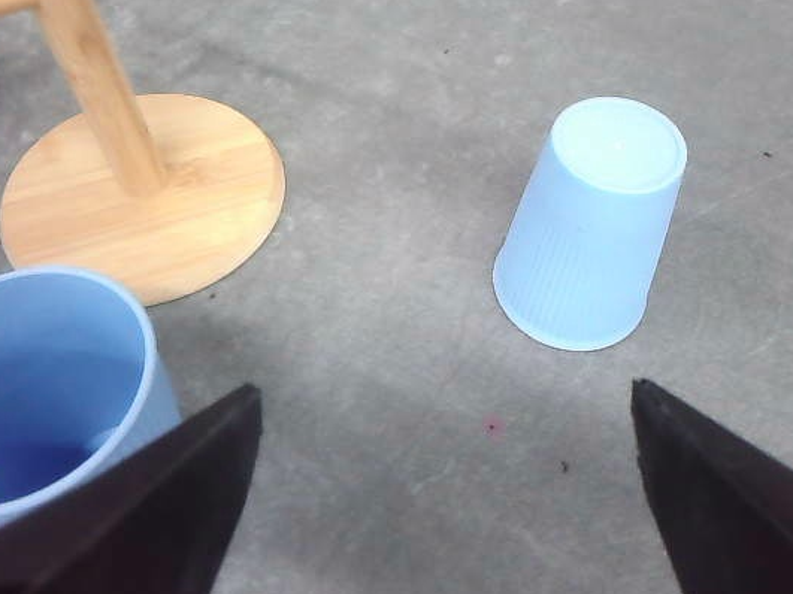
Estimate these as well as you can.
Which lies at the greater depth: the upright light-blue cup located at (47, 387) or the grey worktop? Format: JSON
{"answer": "grey worktop"}
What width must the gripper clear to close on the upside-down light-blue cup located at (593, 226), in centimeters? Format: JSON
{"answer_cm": 6.7}
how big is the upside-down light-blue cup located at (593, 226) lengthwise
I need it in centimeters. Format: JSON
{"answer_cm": 12.6}
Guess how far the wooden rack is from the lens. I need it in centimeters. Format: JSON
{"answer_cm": 28.7}
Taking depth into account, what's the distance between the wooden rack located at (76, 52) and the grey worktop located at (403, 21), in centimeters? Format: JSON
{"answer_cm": 25.6}
